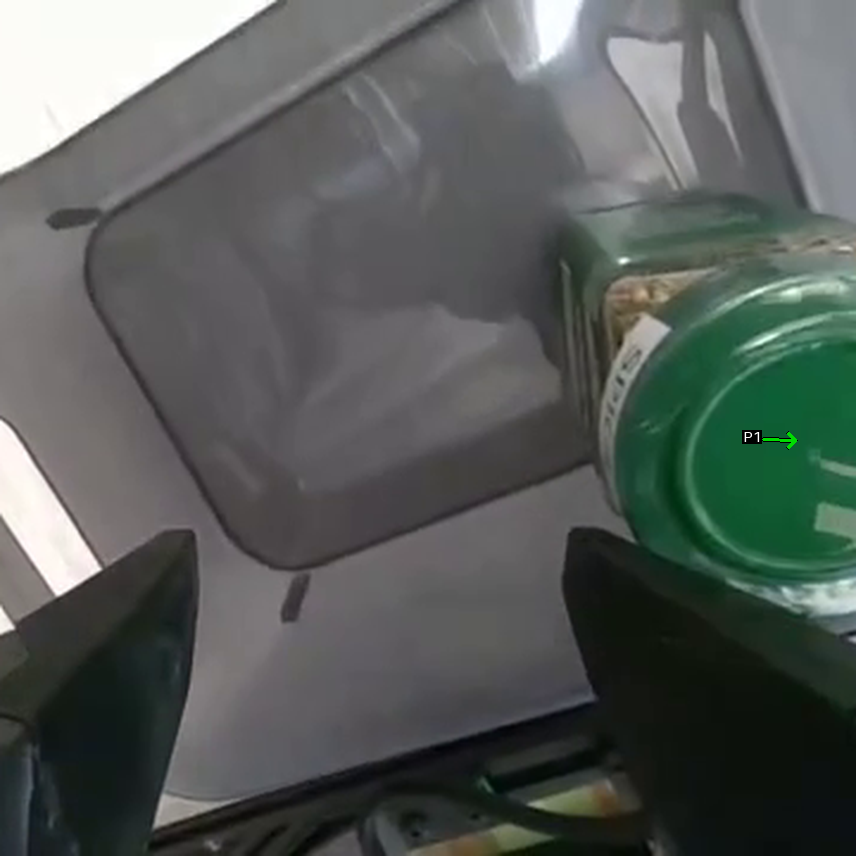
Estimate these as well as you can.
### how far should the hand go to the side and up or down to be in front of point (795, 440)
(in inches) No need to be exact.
2 right, 1 up

